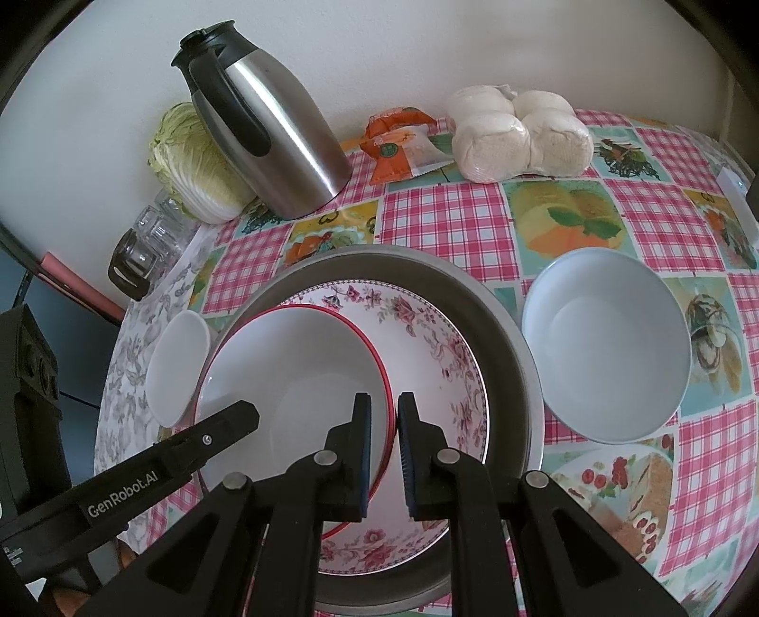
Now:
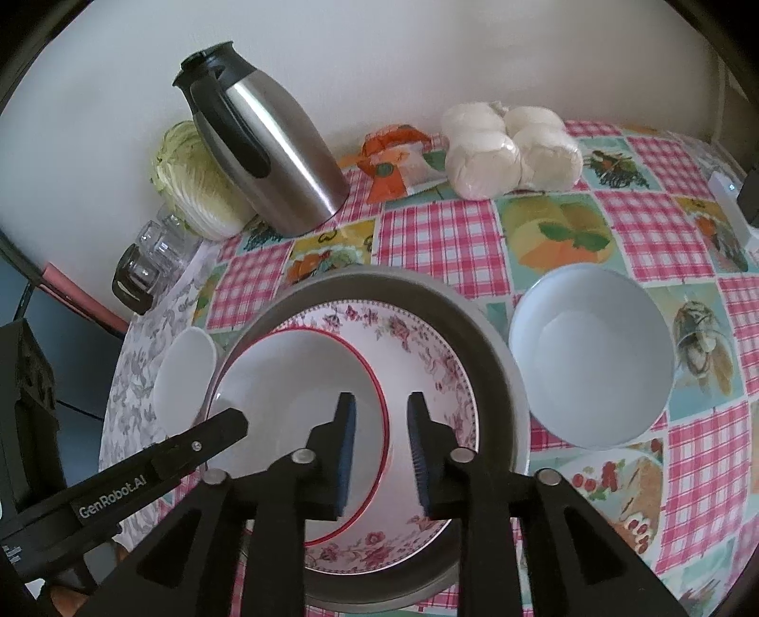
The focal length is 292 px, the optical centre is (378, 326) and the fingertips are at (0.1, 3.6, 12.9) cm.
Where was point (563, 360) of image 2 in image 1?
[576, 349]
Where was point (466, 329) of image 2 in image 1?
[475, 313]
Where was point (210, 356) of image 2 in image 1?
[204, 339]
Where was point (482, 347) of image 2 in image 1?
[492, 332]
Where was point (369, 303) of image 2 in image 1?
[372, 283]
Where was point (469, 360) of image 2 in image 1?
[478, 346]
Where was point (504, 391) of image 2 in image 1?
[516, 379]
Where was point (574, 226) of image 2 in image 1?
[584, 212]
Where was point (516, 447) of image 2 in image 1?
[529, 440]
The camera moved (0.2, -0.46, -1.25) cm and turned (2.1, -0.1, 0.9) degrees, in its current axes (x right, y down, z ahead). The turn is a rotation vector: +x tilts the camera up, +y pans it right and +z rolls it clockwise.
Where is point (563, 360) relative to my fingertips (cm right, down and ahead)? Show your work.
In image 1: (576, 349)
Lens distortion: too large to triangulate
Estimated depth ≈ 15.8 cm
Right of the camera ≈ 11.8 cm
Down from the camera ≈ 2.2 cm
From the fingertips = (right, down, depth) - fingertips = (11.8, 2.2, 15.8) - (0.1, 3.6, 12.9) = (11.7, -1.4, 2.9) cm
Would the fingertips close on that exact spot? no
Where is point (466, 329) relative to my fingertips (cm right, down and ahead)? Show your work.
In image 1: (475, 313)
Lens distortion: too large to triangulate
Estimated depth ≈ 16.3 cm
Right of the camera ≈ 5.1 cm
Down from the camera ≈ 0.2 cm
From the fingertips = (right, down, depth) - fingertips = (5.1, 0.2, 16.3) - (0.1, 3.6, 12.9) = (5.0, -3.4, 3.4) cm
Would the fingertips close on that exact spot? no
